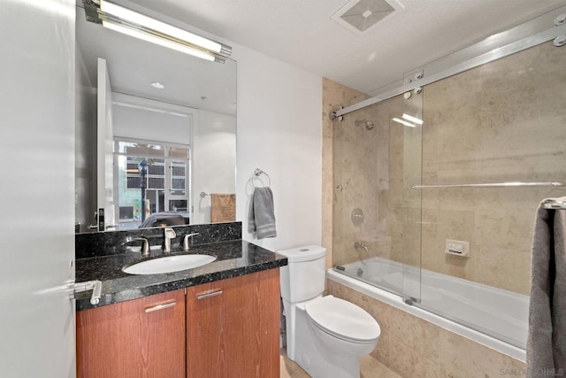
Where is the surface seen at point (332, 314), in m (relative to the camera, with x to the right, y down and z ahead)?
(0.33, 0.85, 1.53)

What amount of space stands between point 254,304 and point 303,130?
4.93 ft

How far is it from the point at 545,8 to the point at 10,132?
243 cm

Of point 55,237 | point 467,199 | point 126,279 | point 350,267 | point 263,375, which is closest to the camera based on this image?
point 55,237

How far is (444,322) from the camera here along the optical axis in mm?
1381

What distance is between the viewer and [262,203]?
172 centimetres

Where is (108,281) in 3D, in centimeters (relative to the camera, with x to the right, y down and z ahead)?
(-70, 37, 91)

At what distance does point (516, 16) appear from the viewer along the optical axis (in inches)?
56.4

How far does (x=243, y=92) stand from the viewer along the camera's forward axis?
174 centimetres

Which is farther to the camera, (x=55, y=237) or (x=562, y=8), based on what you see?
(x=562, y=8)

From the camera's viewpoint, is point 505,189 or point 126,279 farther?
point 505,189

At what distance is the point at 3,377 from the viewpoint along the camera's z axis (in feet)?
0.81

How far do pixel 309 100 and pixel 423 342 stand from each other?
2045 millimetres

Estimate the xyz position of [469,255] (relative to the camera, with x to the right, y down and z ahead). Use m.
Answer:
(1.49, 0.53, 1.81)

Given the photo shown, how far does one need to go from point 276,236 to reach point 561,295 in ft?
5.04

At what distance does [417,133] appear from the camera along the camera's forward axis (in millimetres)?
2027

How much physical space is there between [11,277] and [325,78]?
7.86 ft

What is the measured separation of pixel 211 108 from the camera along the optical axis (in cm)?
161

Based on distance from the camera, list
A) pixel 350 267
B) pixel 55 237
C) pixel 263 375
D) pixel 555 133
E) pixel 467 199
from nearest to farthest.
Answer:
pixel 55 237
pixel 263 375
pixel 555 133
pixel 467 199
pixel 350 267

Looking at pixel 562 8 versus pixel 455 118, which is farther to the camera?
pixel 455 118

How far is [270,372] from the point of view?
1189 mm

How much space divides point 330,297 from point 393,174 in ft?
4.22

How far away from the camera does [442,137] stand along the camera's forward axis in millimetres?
2008
